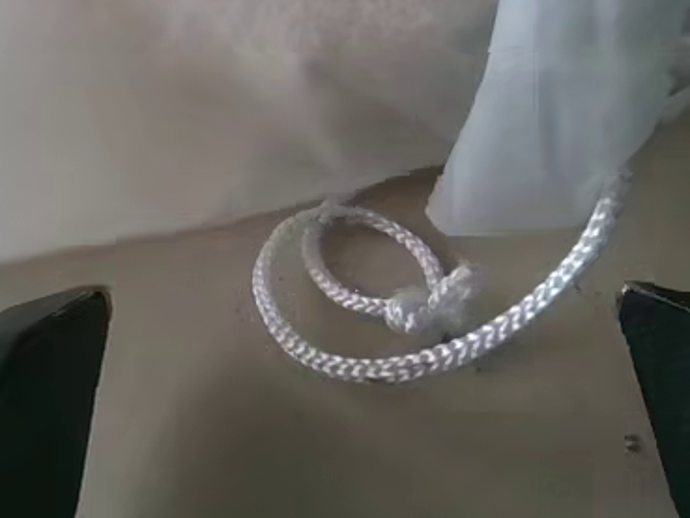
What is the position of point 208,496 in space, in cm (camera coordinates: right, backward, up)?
(-1.9, -10.0, -3.3)

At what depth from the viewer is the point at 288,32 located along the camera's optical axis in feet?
0.344

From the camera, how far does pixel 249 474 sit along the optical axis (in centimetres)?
10.2

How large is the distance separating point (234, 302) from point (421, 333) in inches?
1.23

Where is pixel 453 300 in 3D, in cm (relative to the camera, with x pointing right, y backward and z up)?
(1.6, -11.4, -0.6)

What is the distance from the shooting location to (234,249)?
0.124 meters

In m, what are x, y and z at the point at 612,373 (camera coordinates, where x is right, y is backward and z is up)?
(0.038, -0.108, -0.016)

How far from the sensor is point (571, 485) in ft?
0.323

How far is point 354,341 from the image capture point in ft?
0.372

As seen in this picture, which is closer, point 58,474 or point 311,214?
point 58,474

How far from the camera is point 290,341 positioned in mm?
112

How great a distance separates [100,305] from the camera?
0.093 meters

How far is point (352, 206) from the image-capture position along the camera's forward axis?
12.3 cm

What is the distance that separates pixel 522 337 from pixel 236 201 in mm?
51

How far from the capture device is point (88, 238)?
4.87 inches

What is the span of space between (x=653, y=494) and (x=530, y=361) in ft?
0.078

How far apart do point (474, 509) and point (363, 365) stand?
2.5 cm

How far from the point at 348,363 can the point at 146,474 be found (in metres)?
0.033

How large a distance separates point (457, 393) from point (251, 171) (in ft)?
0.159
